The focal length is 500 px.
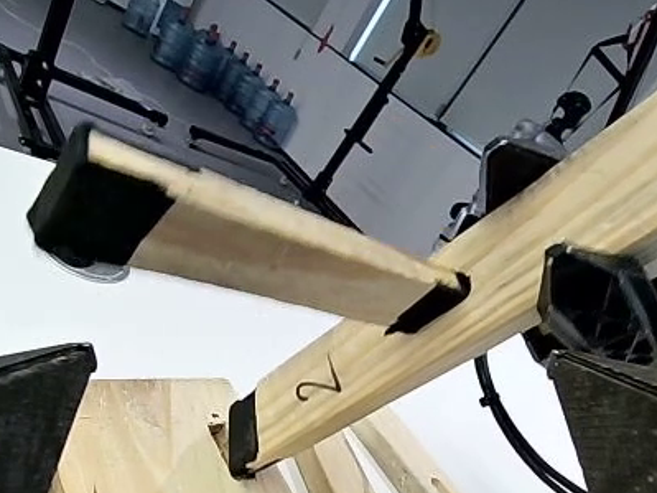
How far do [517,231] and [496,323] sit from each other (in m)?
0.034

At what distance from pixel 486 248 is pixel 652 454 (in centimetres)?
12.9

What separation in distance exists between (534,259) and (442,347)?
0.046 meters

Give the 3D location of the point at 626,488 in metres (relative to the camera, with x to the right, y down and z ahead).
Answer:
(0.043, 0.035, 0.068)

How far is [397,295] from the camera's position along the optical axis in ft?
0.585

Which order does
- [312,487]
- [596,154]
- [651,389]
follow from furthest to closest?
[312,487] > [596,154] > [651,389]

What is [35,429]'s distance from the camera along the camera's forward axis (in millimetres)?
75

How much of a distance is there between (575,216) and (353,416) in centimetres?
11.7

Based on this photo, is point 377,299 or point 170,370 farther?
point 170,370

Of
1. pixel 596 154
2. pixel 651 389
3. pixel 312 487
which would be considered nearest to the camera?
pixel 651 389

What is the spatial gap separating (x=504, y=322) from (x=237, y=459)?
0.146m

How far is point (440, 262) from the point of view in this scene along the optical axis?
0.657 feet

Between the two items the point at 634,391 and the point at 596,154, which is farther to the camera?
the point at 596,154

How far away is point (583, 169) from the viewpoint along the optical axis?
17.3 cm

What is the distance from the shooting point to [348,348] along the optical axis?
0.218 m

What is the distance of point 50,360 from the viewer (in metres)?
0.079

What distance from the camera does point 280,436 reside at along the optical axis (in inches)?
8.84

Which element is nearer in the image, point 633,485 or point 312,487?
point 633,485

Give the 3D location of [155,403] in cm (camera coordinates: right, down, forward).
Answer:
(-8.8, 8.0, 24.7)

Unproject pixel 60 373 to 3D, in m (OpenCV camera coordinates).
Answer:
(-0.044, 0.021, 0.081)

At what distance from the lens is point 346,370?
0.702 ft

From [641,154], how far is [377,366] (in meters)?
0.118

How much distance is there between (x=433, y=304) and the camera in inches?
7.39
